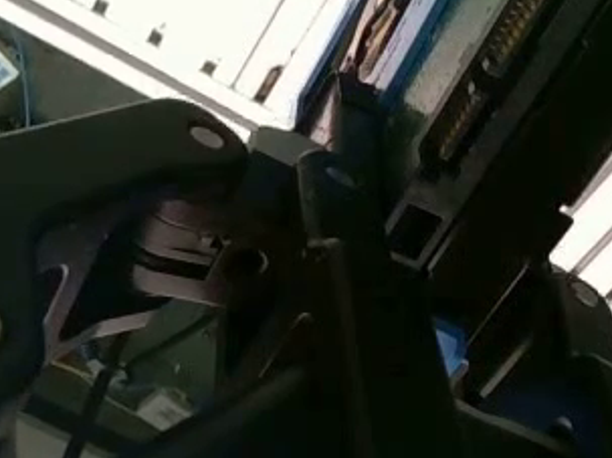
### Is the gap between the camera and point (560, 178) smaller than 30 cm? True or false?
true

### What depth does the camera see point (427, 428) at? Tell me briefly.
Close to 7.6 cm.

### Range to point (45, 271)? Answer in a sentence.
Point (45, 271) sits about 9.2 cm away.

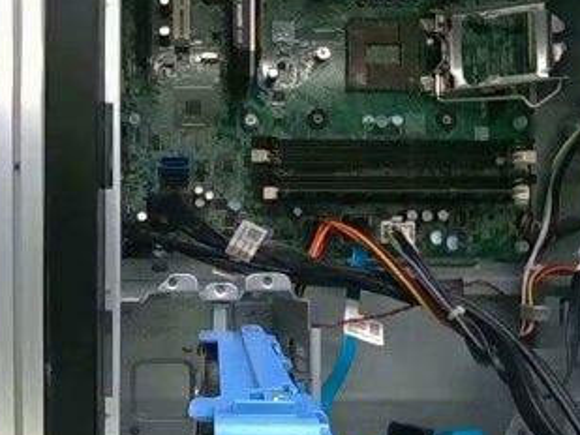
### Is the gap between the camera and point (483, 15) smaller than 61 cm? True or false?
true

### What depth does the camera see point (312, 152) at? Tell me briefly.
Close to 42.8 cm.

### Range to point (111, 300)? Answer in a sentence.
Point (111, 300) sits about 26.5 cm away.

